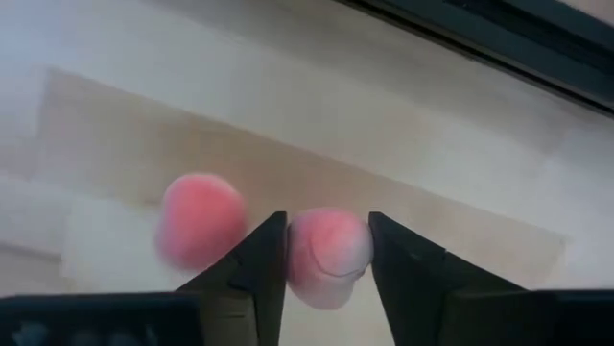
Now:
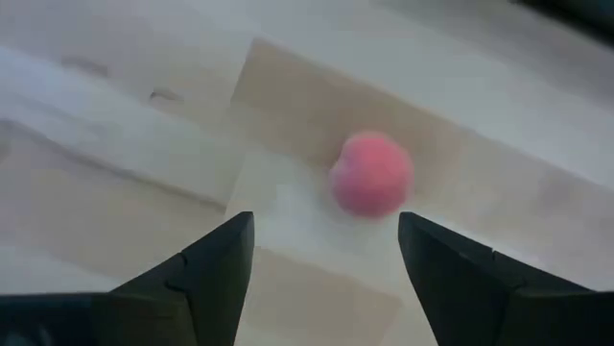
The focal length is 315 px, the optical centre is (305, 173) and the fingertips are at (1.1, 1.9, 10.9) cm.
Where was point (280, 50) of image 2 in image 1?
[89, 84]
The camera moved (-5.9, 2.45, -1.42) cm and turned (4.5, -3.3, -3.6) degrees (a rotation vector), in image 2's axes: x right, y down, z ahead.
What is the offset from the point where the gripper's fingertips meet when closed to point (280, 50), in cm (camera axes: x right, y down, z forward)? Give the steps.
Match in image 1: (89, 84)
Lens distortion: small
Corrected for the turn = (89, 84) rotated by (-4.5, 3.3, 3.6) degrees = (123, 101)
Disparity in x = 123 − 280 = -157 px
Pixels from centre = 123 − 305 = -182 px
Depth = (focal length × move right − pixels from centre × move ahead) / disparity = (315 × (-5.9) − (-182) × (-1.42)) / (-157) = (-1858.5 − 258.44) / (-157) = -2116.94 / (-157) = 13.5 cm
Right of the camera = (x − centre x) × depth / focal length = (280 − 305) × 13.5 / 315 = -1.1 cm
Down from the camera = (y − centre y) × depth / focal length = (50 − 173) × 13.5 / 315 = -5.3 cm
From the fingertips = (right, down, depth) − fingertips = (-1.1, -5.3, 13.5) − (1.1, 1.9, 10.9) = (-2.2, -7.2, 2.6) cm
Would closing now pinch that exact spot? no
